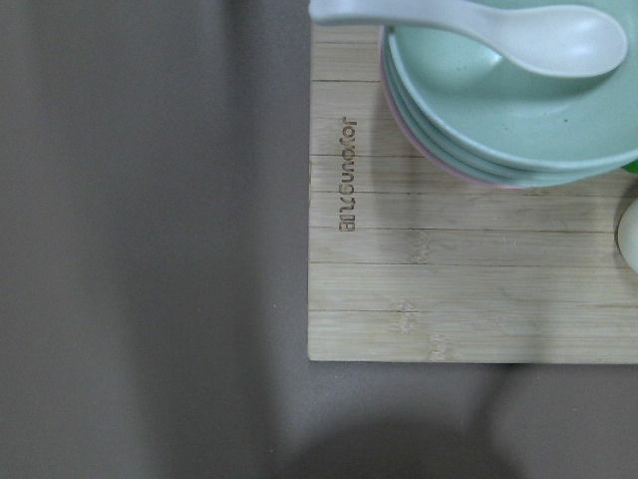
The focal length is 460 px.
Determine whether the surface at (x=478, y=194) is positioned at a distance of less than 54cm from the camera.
Yes.
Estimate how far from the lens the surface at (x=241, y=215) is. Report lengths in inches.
Depth: 12.1in.
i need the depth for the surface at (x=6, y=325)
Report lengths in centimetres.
Estimated at 31.3cm.
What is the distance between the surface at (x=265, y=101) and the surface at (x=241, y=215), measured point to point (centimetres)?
Close to 7.6cm.
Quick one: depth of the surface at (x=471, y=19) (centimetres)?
Around 19.5cm.
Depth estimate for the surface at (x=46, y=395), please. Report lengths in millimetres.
Looks like 317mm.
